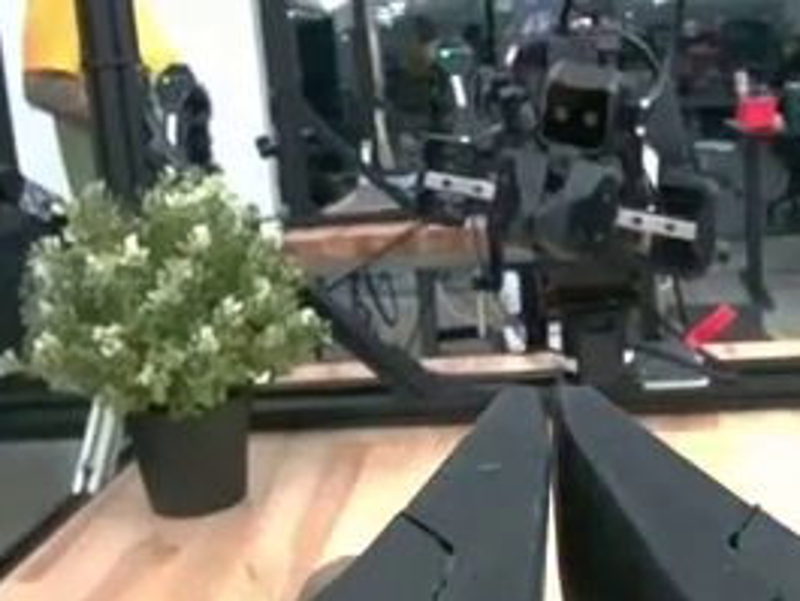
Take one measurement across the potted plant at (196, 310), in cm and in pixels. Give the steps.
True span: about 14.7 cm
Opposite edges: (105, 406), (272, 232)
Apparent span = sqrt((272 - 105)^2 + (406 - 232)^2) = 241 px
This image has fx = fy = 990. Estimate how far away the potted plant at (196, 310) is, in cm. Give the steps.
Depth = focal length * true span / apparent span = 990 * 14.7 / 241 = 60.4 cm
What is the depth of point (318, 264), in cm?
181.2
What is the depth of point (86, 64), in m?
0.741
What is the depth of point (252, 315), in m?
0.592
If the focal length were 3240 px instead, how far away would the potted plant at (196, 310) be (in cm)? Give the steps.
Depth = focal length * true span / apparent span = 3240 * 14.7 / 241 = 197.6 cm
